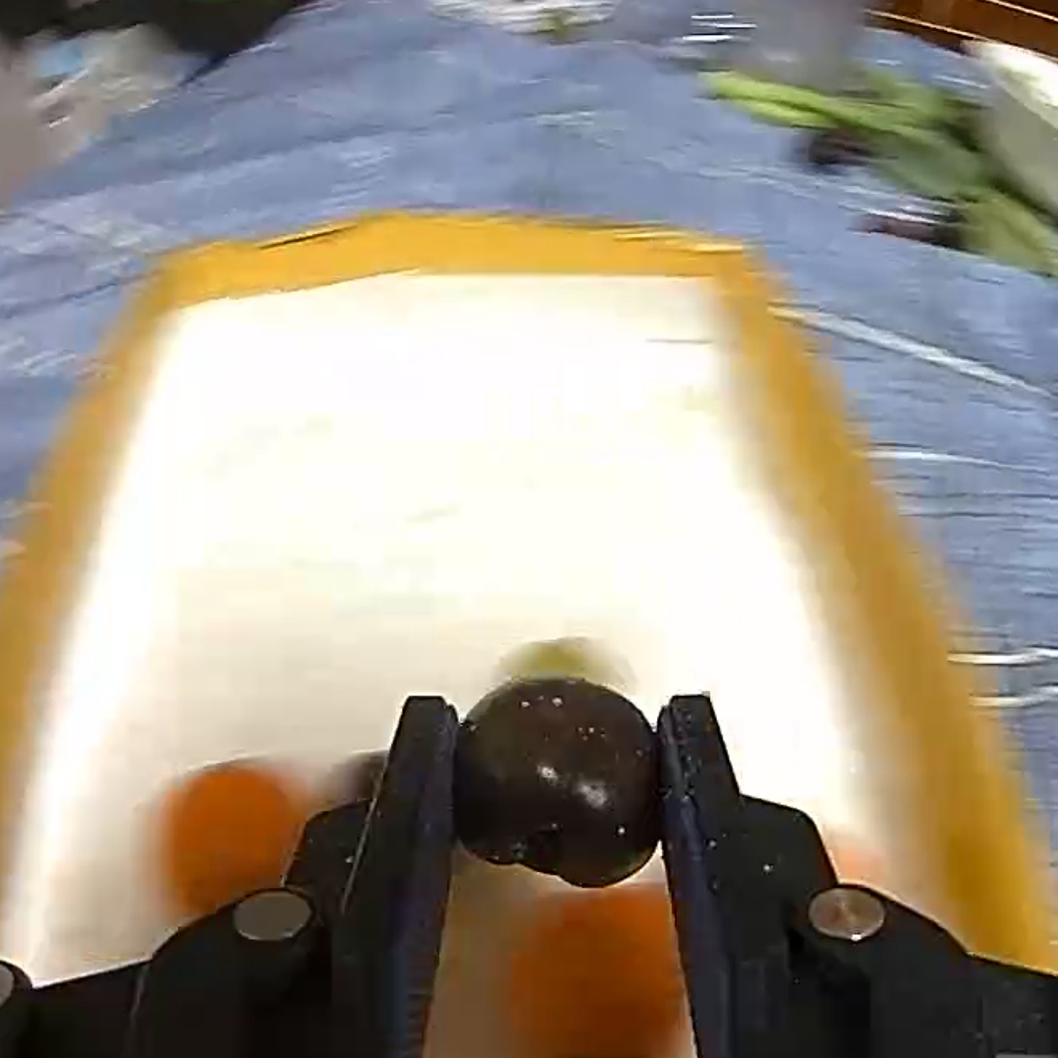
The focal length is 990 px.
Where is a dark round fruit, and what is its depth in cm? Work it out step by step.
Position in the image: (558, 765)
Endpoints: (557, 678), (557, 876)
Apparent size = 876 - 678 = 198 px
Physical size ≈ 2.4 cm
Depth = focal length × physical size / apparent size = 990 × 2.4 / 198 = 12.0 cm
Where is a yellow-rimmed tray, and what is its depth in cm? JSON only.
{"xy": [353, 462], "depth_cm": 27.1}
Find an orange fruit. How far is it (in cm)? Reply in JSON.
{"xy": [228, 816], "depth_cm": 15.9}
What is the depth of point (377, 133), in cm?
41.0
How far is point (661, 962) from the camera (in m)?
0.15
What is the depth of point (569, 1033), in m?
0.14
